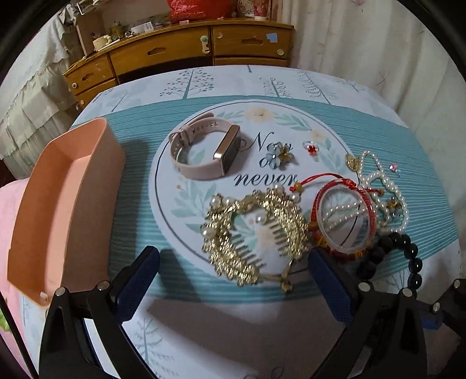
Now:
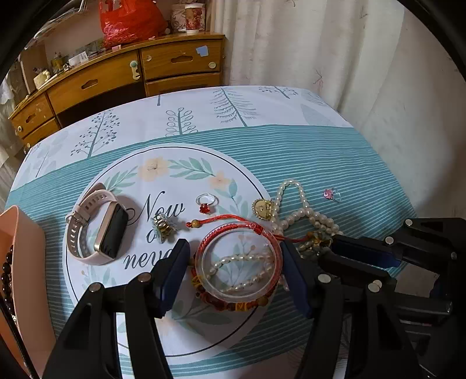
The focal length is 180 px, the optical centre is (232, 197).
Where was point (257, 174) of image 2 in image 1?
[344, 139]
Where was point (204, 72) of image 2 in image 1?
[272, 57]
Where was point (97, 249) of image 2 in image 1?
[218, 158]
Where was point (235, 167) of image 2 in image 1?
[328, 130]
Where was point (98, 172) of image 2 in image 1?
[199, 110]
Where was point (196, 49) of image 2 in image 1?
[266, 35]
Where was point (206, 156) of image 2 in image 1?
[304, 116]
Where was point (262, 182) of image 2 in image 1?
[348, 146]
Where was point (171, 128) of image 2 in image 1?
[268, 91]
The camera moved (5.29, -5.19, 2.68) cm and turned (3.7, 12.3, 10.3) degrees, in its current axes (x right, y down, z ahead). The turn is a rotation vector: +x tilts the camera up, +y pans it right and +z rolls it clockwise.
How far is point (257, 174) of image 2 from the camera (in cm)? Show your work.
In image 1: (344, 139)
Lens distortion: too large to triangulate
Depth by eye ≈ 17.1 cm
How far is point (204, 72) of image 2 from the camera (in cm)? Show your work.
In image 1: (272, 57)
Lens distortion: too large to triangulate
Depth by eye ≈ 63.4 cm
